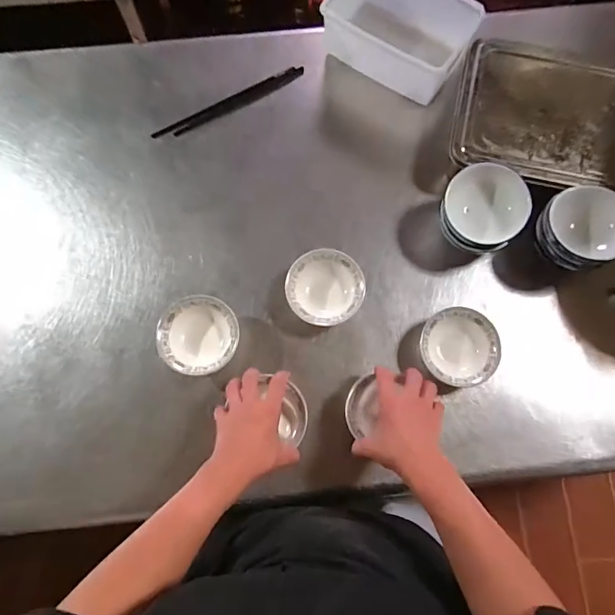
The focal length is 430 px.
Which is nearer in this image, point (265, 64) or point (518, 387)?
point (518, 387)

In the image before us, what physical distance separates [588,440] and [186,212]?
0.686 metres

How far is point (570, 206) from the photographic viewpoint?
58.3cm

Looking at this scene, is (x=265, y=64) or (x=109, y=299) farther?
(x=265, y=64)

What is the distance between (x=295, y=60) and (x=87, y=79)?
35.5 cm

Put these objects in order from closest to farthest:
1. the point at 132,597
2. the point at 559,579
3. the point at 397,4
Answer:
the point at 132,597 < the point at 397,4 < the point at 559,579

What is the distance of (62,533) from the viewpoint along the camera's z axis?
1247mm

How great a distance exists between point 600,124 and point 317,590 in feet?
2.411

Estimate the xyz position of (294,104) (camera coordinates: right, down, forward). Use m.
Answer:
(-0.021, -0.343, 0.741)

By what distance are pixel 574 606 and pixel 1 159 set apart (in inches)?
69.90

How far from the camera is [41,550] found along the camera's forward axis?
122.2 centimetres

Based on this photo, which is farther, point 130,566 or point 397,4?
point 397,4

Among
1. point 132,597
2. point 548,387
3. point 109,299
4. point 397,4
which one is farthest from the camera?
point 397,4

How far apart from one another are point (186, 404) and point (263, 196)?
35.0 centimetres

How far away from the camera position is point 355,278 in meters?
0.619

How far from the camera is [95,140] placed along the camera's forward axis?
28.98 inches

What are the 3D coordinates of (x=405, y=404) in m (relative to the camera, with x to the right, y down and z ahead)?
(0.118, 0.117, 0.501)

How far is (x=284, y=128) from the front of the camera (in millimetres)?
732

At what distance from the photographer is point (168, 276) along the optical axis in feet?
2.171

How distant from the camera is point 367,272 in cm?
64.6

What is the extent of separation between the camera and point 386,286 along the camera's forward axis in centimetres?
64.5

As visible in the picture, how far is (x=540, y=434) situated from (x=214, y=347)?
0.479m

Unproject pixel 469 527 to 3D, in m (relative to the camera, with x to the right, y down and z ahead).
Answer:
(0.155, 0.211, 0.392)
